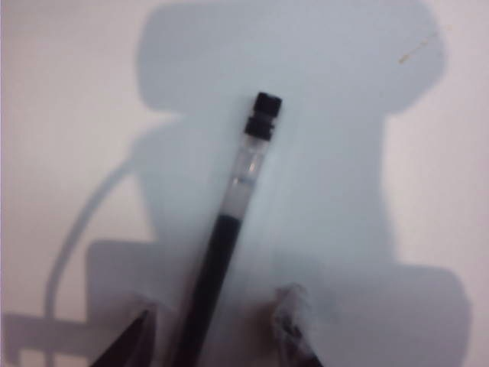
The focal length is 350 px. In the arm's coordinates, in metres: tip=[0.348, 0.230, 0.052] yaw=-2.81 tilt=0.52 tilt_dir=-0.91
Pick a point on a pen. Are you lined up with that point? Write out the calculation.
Pen: at (230, 230)
Going straight down, the gripper lands at: (223, 307)
Gap right in the image ~ 0.001 m
Gap up in the image ~ 0.023 m
Image right, in the arm's axes = (cos(yaw), sin(yaw)) = (cos(-2.81), sin(-2.81)) = (-0.946, -0.326)
Image up, in the arm's axes = (-sin(yaw), cos(yaw)) = (0.326, -0.946)
Move = gap right * image right + gap up * image up = 0.001 * (-0.946, -0.326) + 0.023 * (0.326, -0.946) = (0.007, -0.022) m
Goal = tip + move = (0.348, 0.230) + (0.007, -0.022) = (0.355, 0.208) m
Distance to move = sqrt(0.007**2 + (-0.022)**2) = 0.023 m
Lined up (within 0.02 m)? 0.023 >= 0.02, so no
